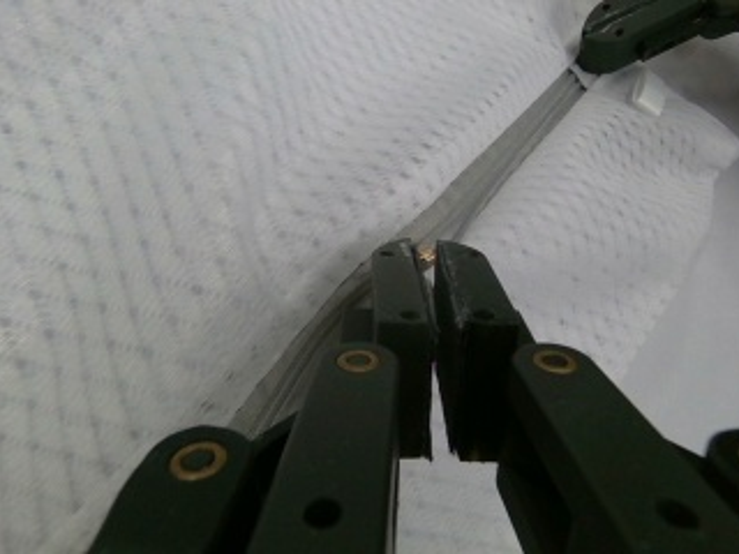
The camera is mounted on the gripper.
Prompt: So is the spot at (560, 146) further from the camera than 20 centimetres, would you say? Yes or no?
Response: no

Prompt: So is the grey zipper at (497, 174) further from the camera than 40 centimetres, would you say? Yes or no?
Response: no

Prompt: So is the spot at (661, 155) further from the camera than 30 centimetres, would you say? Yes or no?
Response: no

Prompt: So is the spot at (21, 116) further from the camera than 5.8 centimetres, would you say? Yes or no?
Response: yes

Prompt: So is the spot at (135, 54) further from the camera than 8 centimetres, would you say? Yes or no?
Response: yes

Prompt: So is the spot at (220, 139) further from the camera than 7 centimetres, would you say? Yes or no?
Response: yes

